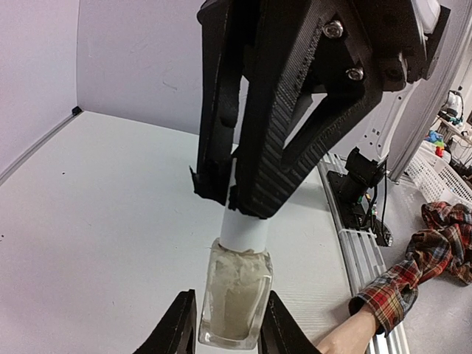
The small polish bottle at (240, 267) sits 1.3 in from the gripper's fingertips.
